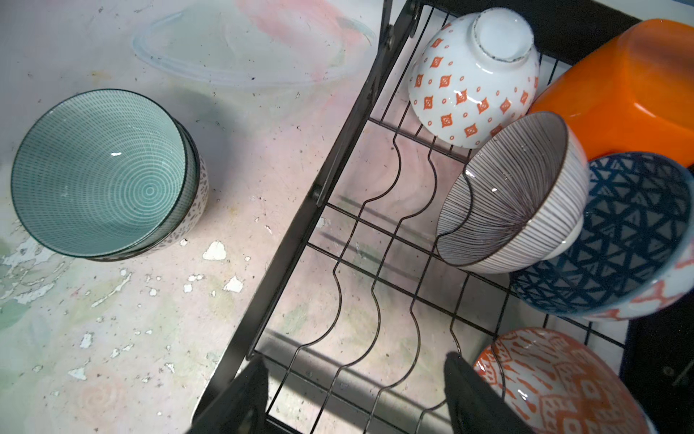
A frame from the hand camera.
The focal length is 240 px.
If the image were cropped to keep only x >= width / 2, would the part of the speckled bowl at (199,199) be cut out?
yes
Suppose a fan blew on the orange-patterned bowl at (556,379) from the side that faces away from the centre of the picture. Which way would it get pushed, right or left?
left
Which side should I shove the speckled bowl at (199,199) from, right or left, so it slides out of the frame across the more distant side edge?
left
